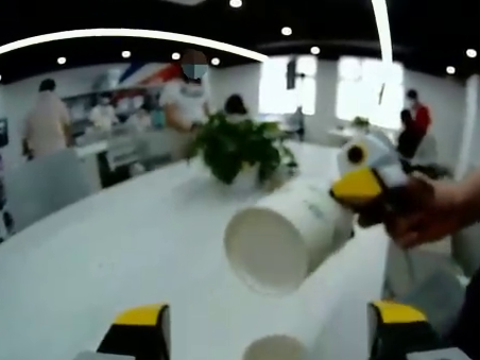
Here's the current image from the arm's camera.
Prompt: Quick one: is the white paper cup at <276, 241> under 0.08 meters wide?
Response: yep

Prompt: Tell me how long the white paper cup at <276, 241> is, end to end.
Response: 0.081 meters

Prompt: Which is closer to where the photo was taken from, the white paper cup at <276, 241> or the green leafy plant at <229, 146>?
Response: the white paper cup

